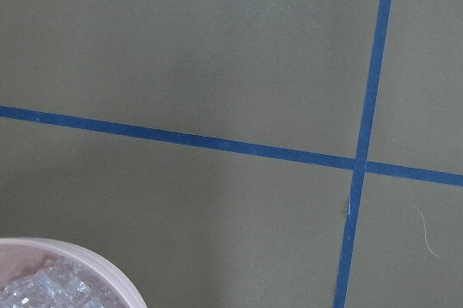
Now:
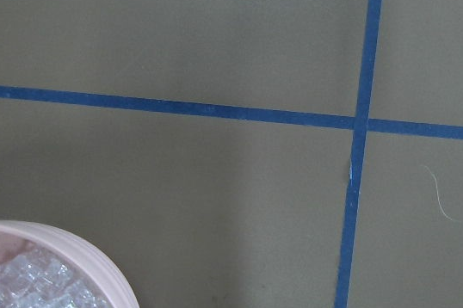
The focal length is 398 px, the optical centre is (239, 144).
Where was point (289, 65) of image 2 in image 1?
[299, 110]
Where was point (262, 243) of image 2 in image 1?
[266, 269]
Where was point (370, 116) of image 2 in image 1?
[368, 159]
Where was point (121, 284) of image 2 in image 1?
[141, 302]
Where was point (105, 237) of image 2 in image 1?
[119, 258]
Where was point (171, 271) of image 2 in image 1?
[180, 292]
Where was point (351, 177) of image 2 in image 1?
[349, 213]
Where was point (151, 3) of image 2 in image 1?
[178, 46]
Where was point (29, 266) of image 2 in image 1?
[48, 282]
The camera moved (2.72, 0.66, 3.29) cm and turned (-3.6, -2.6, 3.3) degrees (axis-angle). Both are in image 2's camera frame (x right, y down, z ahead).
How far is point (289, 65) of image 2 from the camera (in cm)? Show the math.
Match in image 1: (299, 110)
Lens distortion: small
Corrected for the turn = (299, 110) rotated by (3.6, 2.6, -3.3) degrees = (315, 80)
Disparity in x = 315 - 289 = 26 px
Pixels from centre = 315 - 239 = 76 px
Depth = (focal length * move right - pixels from centre * move ahead) / disparity = (398 * 2.72 - 76 * 3.29) / 26 = (1082.56 - 250.04) / 26 = 832.52 / 26 = 32.0 cm
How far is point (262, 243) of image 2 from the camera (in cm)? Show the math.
Match in image 1: (266, 269)
Lens distortion: small
Corrected for the turn = (266, 269) rotated by (3.6, 2.6, -3.3) degrees = (290, 240)
Disparity in x = 290 - 262 = 28 px
Pixels from centre = 290 - 239 = 51 px
Depth = (focal length * move right - pixels from centre * move ahead) / disparity = (398 * 2.72 - 51 * 3.29) / 28 = (1082.56 - 167.79) / 28 = 914.77 / 28 = 32.7 cm
